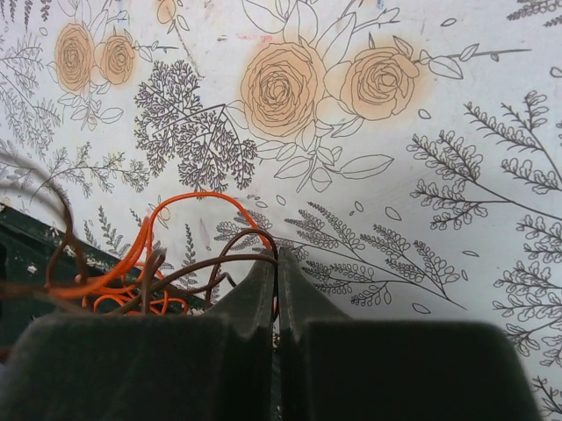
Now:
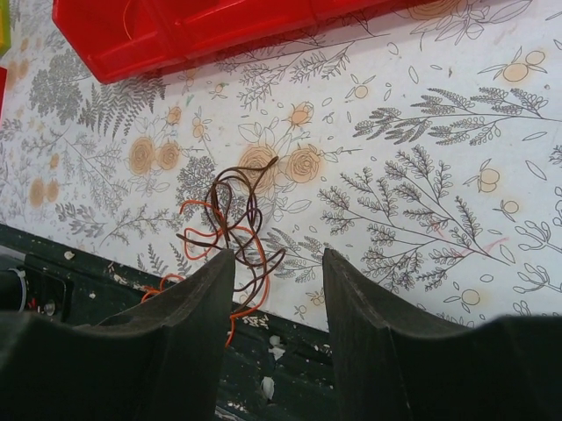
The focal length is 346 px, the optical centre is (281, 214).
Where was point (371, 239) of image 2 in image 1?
[524, 248]
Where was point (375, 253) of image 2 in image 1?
[527, 276]
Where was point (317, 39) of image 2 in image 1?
out of view
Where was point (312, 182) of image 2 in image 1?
[397, 120]
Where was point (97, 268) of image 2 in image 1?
[36, 229]
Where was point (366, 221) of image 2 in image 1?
[518, 210]
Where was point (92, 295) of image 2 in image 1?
[32, 268]
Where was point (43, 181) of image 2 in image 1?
out of view
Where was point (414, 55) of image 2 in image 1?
out of view
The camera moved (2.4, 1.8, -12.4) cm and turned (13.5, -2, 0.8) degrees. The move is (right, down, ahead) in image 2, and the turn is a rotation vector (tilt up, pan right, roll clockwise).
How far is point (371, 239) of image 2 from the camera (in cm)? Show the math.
In image 1: (524, 248)
Lens distortion: small
Without the rotation = (524, 248) rotated by (-13.5, 2, -0.8) degrees = (557, 332)
Parallax in x = 557 - 371 = 186 px
Pixels from centre = 557 - 281 = 276 px
Depth = (focal length * move right - pixels from centre * move ahead) / parallax = (346 * 2.4 - 276 * (-12.4)) / 186 = (830.4 - (-3422.4)) / 186 = 4252.8 / 186 = 22.9 cm
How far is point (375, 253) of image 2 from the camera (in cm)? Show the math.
In image 1: (527, 276)
Lens distortion: small
Without the rotation = (527, 276) rotated by (-13.5, 2, -0.8) degrees = (567, 365)
Parallax in x = 567 - 375 = 192 px
Pixels from centre = 567 - 281 = 286 px
Depth = (focal length * move right - pixels from centre * move ahead) / parallax = (346 * 2.4 - 286 * (-12.4)) / 192 = (830.4 - (-3546.4)) / 192 = 4376.8 / 192 = 22.8 cm
